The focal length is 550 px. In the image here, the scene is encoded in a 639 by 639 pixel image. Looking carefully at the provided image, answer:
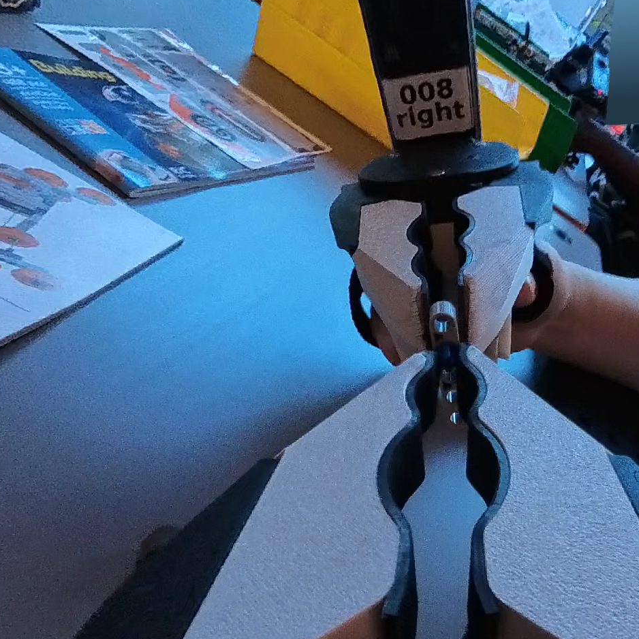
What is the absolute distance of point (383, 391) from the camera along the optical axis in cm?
11.2

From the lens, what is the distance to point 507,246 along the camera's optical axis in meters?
0.177

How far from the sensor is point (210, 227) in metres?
0.347

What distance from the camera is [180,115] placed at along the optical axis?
0.438m

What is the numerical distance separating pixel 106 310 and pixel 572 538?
0.231m

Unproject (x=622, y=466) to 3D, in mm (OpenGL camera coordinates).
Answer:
(51, -25, -81)

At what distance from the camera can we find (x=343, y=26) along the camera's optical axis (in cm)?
56.6

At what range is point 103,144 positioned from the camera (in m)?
0.358

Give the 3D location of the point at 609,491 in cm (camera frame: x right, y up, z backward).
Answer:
(4.6, -2.7, -7.6)

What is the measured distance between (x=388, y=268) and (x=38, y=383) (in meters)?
0.132

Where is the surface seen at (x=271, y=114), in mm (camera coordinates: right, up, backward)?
(-30, 166, -518)

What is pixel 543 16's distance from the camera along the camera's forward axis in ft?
5.499

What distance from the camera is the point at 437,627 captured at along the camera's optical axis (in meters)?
0.192

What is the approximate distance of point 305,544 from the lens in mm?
78
